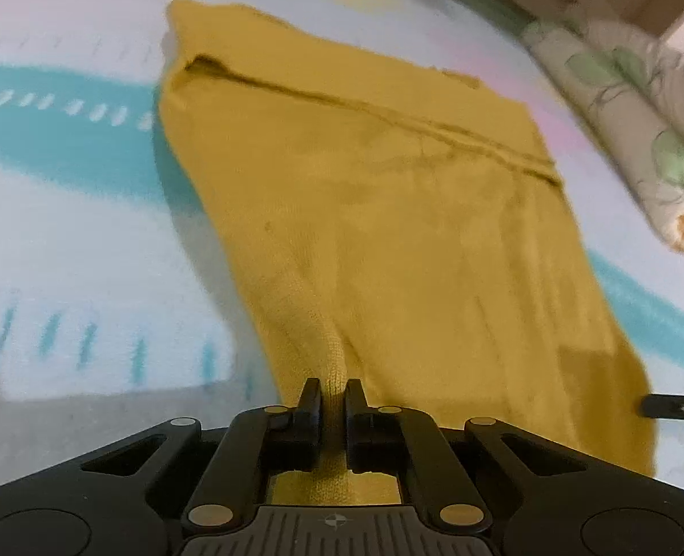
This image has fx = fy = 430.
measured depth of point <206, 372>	0.16 m
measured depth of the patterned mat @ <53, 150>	0.18 m
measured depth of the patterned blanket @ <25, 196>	0.16 m
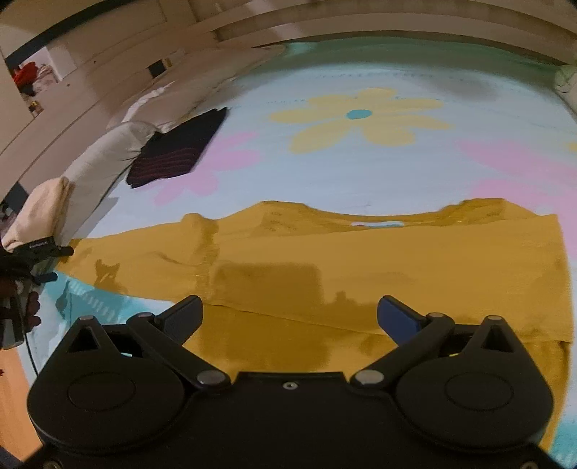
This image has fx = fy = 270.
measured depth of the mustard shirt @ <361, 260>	0.25 m
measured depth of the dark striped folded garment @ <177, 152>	0.51 m
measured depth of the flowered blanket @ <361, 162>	0.35 m
